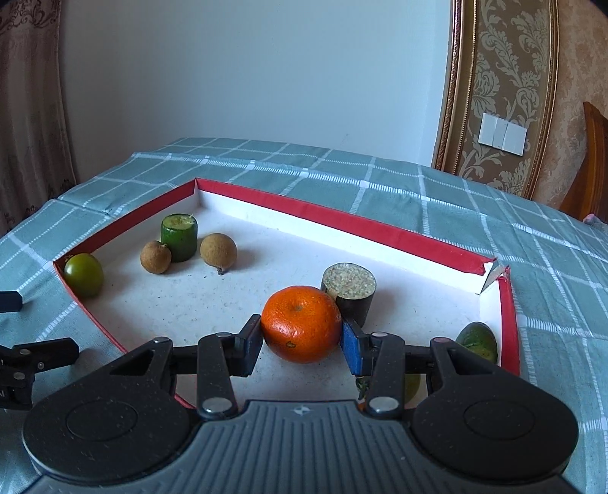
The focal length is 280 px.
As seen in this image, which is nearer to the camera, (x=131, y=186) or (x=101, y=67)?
(x=131, y=186)

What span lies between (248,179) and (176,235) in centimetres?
20.1

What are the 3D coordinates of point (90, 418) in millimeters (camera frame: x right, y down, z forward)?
(-46, 36, 41)

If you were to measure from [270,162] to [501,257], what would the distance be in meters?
0.37

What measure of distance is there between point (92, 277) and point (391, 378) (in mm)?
215

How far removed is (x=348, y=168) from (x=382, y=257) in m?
0.26

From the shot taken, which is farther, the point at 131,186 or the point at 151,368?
the point at 131,186

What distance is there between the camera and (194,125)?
0.74 metres

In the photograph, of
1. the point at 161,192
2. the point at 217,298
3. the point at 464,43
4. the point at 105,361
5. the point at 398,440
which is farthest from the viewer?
the point at 464,43

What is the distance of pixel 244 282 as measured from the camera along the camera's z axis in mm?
212

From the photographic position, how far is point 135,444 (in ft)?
0.13

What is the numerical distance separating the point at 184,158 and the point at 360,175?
0.31m

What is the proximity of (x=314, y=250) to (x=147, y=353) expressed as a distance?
0.18m

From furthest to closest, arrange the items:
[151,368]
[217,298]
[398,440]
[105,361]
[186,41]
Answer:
[186,41] → [217,298] → [105,361] → [151,368] → [398,440]

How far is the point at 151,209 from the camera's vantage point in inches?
10.01

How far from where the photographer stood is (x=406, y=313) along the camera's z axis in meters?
0.20

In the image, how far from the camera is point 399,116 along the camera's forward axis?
0.69 m

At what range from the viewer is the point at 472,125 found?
607mm

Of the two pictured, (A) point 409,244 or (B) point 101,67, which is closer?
(A) point 409,244

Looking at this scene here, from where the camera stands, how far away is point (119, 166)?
46.9cm

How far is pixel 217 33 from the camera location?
1.921 ft

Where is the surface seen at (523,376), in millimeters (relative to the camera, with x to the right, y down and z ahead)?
(161, 89, 144)

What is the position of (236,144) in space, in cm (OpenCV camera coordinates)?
(-13.7, -22.7, 55.8)
